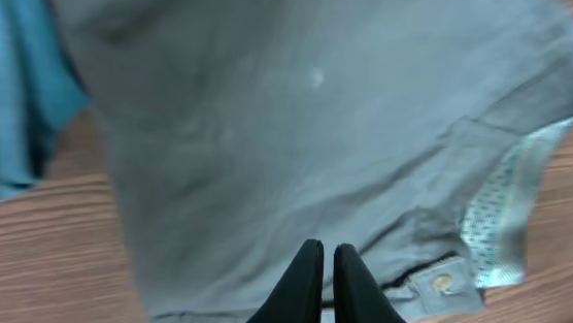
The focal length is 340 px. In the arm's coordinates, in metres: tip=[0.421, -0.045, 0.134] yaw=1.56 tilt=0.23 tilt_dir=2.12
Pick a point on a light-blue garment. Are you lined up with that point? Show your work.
Light-blue garment: at (42, 96)
Spot straight below the gripper: (289, 121)
Offset right in the picture ≈ -0.131 m
Offset up in the picture ≈ 0.025 m
Picture right, in the arm's axes = (cos(yaw), sin(yaw)) = (cos(1.56), sin(1.56)) = (0.011, 1.000)
Picture up, in the arm's axes = (-sin(yaw), cos(yaw)) = (-1.000, 0.011)
Move = offset right × picture right + offset up × picture up = -0.131 × (0.011, 1.000) + 0.025 × (-1.000, 0.011) = (-0.026, -0.131) m
Target = tip + move = (0.421, -0.045) + (-0.026, -0.131) = (0.395, -0.176) m
Length of the move = √((-0.026)² + (-0.131)²) = 0.134 m
Lined up (within 0.02 m)? 0.134 ≥ 0.02, so no
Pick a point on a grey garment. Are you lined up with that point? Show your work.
Grey garment: at (322, 85)
Spot straight below the gripper: (289, 121)
Offset right in the picture ≈ 0.022 m
Offset up in the picture ≈ 0.024 m
Picture right, in the arm's axes = (cos(yaw), sin(yaw)) = (cos(1.56), sin(1.56)) = (0.011, 1.000)
Picture up, in the arm's axes = (-sin(yaw), cos(yaw)) = (-1.000, 0.011)
Move = offset right × picture right + offset up × picture up = 0.022 × (0.011, 1.000) + 0.024 × (-1.000, 0.011) = (-0.024, 0.022) m
Target = tip + move = (0.421, -0.045) + (-0.024, 0.022) = (0.397, -0.023) m
Length of the move = √((-0.024)² + 0.022²) = 0.033 m
Lined up (within 0.02 m)? 0.033 ≥ 0.02, so no
